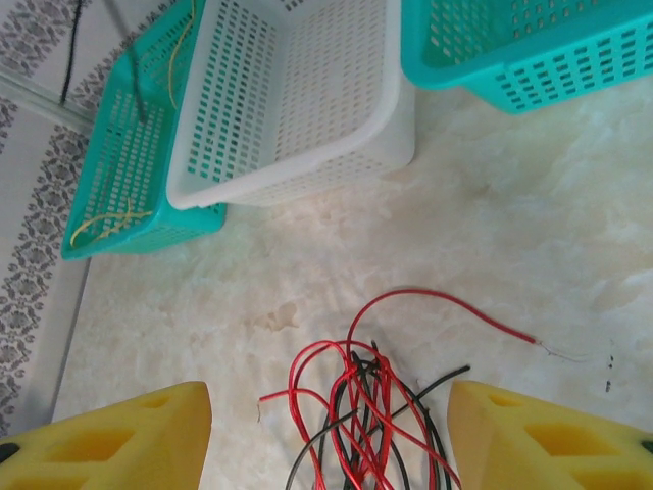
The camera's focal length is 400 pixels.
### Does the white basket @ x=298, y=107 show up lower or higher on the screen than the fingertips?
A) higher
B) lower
A

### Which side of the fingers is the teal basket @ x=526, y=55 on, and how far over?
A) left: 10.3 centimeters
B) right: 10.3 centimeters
B

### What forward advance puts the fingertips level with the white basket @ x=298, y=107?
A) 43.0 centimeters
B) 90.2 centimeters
A

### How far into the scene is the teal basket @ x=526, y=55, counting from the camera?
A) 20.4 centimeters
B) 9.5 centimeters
A

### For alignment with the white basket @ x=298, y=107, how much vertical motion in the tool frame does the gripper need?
Up: 1.7 centimeters.

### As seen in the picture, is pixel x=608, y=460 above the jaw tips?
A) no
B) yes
A

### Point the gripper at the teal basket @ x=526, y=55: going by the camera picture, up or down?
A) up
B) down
A

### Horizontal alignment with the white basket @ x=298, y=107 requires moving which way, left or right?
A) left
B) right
A

